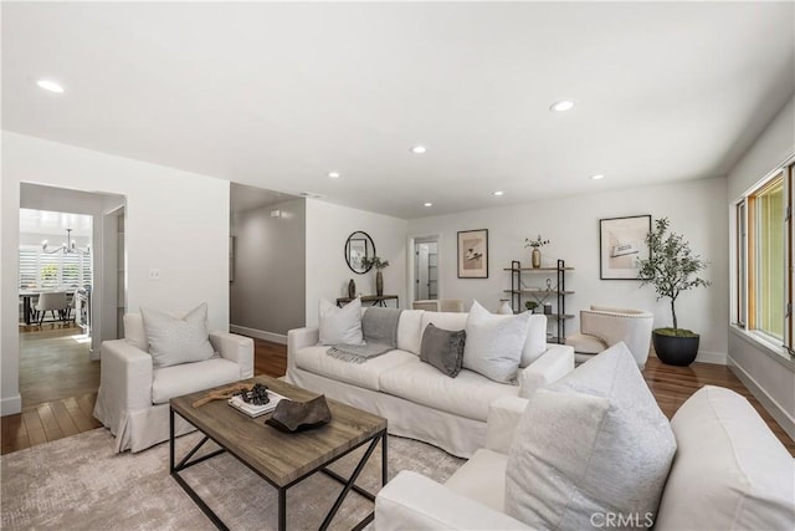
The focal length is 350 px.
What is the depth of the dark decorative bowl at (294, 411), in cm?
171.1
